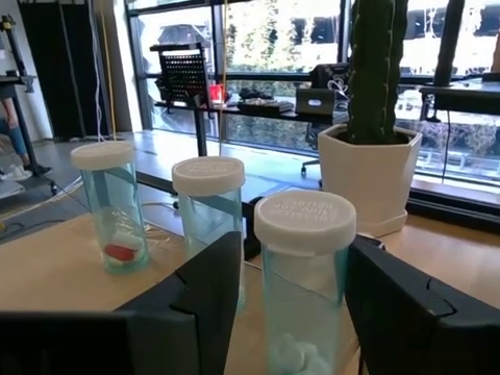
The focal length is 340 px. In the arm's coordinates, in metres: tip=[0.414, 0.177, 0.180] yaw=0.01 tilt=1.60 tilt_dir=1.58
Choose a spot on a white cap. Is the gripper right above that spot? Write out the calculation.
White cap: at (304, 219)
Where the gripper would land: (293, 249)
Error right in the picture ≈ 0.001 m
Error up in the picture ≈ -0.015 m (measured parallel to the ground, though from here the point appears above the landing spot)
Picture right, in the arm's axes = (cos(yaw), sin(yaw)) = (cos(0.01), sin(0.01)) = (1.000, 0.010)
Picture up, in the arm's axes = (-sin(yaw), cos(yaw)) = (-0.010, 1.000)
Move = error right * picture right + error up * picture up = 0.001 * (1.000, 0.010) + (-0.015) * (-0.010, 1.000) = (0.001, -0.015) m
New position = tip + move = (0.414, 0.177) + (0.001, -0.015) = (0.415, 0.162) m
Distance to move = sqrt(0.001^2 + (-0.015)^2) = 0.015 m
Lined up (within 0.02 m)? 0.015 < 0.02, so yes
